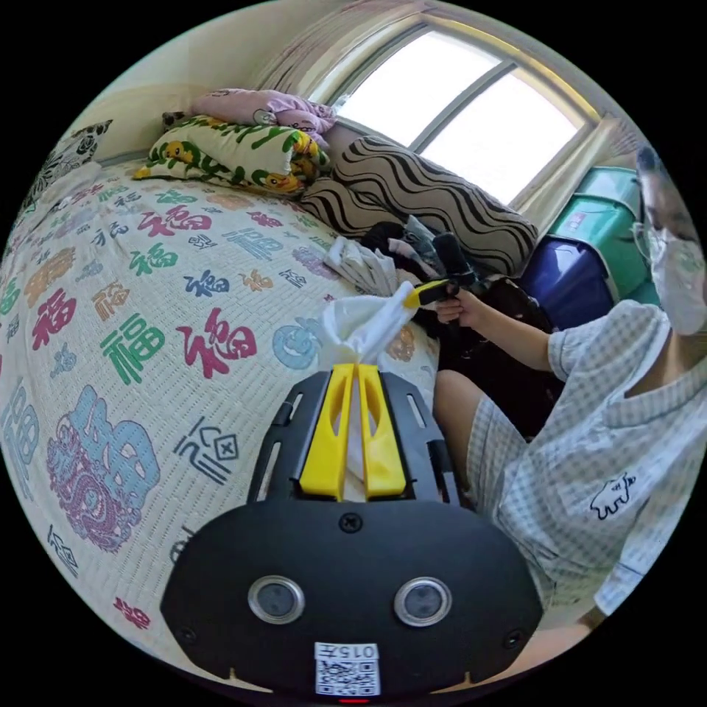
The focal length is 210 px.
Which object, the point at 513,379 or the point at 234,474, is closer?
the point at 234,474

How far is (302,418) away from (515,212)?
46.31 inches

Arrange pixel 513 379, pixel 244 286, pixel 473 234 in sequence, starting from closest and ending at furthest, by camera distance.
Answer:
1. pixel 244 286
2. pixel 513 379
3. pixel 473 234

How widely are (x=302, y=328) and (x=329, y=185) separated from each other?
0.875 m

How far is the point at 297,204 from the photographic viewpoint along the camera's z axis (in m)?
0.832

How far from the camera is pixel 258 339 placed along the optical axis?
0.310m

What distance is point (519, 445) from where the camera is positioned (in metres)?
0.373

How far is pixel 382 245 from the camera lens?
0.621 meters

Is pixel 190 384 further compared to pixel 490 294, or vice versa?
pixel 490 294

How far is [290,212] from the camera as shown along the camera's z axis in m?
0.727

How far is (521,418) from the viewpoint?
0.645 metres

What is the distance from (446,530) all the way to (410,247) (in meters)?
0.681

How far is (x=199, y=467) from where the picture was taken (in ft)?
0.570

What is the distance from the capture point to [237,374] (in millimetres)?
261

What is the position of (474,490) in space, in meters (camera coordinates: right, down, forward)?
(0.275, 0.307, 0.382)

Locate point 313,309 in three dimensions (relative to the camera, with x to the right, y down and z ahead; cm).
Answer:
(-9.5, -10.8, 42.9)

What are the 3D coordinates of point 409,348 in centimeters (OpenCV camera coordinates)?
(14.2, -3.1, 55.4)

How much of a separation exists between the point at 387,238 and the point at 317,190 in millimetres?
558

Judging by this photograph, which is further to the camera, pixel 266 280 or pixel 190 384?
pixel 266 280

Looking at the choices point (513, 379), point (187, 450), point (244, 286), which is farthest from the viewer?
point (513, 379)

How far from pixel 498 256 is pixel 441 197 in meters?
0.363

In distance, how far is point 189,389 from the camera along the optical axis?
21.2 centimetres

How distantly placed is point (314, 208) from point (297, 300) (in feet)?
2.356
